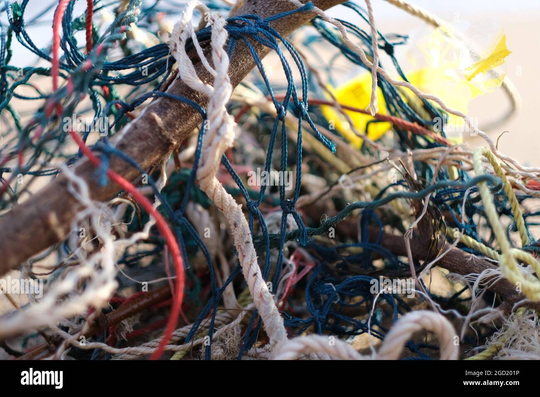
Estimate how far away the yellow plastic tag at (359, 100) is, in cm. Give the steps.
Endpoints: (328, 86), (360, 149)
Real size ≈ 6.6 cm
Apparent size = sqrt((360 - 328)^2 + (149 - 86)^2) = 71 px
Focal length ≈ 490 px
Depth = focal length * real size / apparent size = 490 * 6.6 / 71 = 45.5 cm
